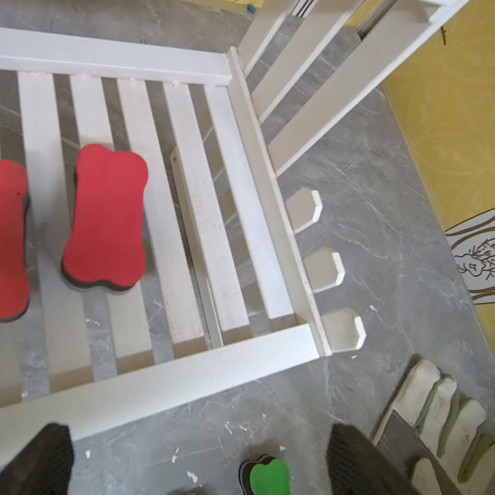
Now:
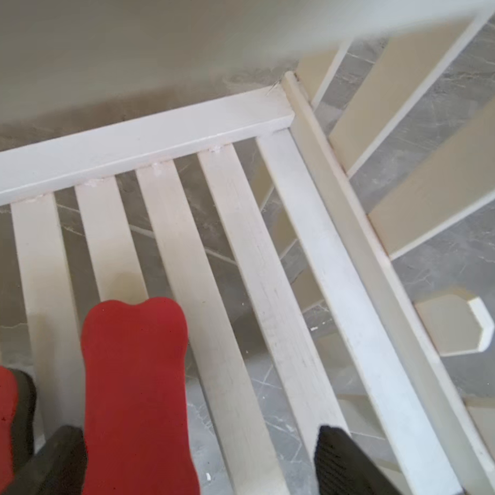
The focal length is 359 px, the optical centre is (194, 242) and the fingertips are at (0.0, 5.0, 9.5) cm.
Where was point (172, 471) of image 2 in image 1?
[130, 248]
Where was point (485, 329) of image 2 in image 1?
[317, 205]
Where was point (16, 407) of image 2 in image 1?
[25, 191]
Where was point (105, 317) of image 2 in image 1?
[93, 153]
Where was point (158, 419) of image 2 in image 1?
[123, 218]
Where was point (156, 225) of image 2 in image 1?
[128, 120]
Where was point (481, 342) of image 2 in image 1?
[315, 215]
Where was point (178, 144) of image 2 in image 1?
[151, 69]
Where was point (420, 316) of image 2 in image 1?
[286, 208]
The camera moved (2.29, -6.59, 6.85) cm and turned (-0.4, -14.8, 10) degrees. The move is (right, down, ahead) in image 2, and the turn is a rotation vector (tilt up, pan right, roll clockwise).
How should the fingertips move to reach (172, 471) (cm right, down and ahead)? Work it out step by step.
Match in image 1: (130, 248)
Lens distortion: small
Corrected for the turn = (130, 248) rotated by (0.4, 14.8, -10) degrees = (225, 248)
Shift in y = 248 - 471 = -223 px
Pixels from centre = 248 - 242 = 6 px
Depth = (focal length × move down - pixels from centre × move ahead) / shift = (359 × (-6.59) - 6 × 6.85) / (-223) = (-2365.81 - 41.1) / (-223) = -2406.91 / (-223) = 10.8 cm
Right of the camera ≈ -0.6 cm
Down from the camera ≈ 6.5 cm
Offset = (right, down, depth) - fingertips = (-0.6, 6.5, 10.8) - (0.0, 5.0, 9.5) = (-0.6, 1.5, 1.3) cm
Between the fingers? no
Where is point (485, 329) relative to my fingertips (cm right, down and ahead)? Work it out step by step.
Match in image 1: (317, 205)
Lens distortion: small
Corrected for the turn = (317, 205) rotated by (0.4, 14.8, -10) degrees = (423, 165)
Shift in y = 165 - 329 = -164 px
Pixels from centre = 165 - 242 = -77 px
Depth = (focal length × move down - pixels from centre × move ahead) / shift = (359 × (-6.59) - (-77) × 6.85) / (-164) = (-2365.81 - (-527.45)) / (-164) = -1838.36 / (-164) = 11.2 cm
Right of the camera = (x - centre x) × depth / focal length = (485 - 194) × 11.2 / 359 = 9.1 cm
Down from the camera = (y - centre y) × depth / focal length = (329 - 242) × 11.2 / 359 = 2.7 cm
Offset = (right, down, depth) - fingertips = (9.1, 2.7, 11.2) - (0.0, 5.0, 9.5) = (9.1, -2.3, 1.7) cm
Between the fingers? no
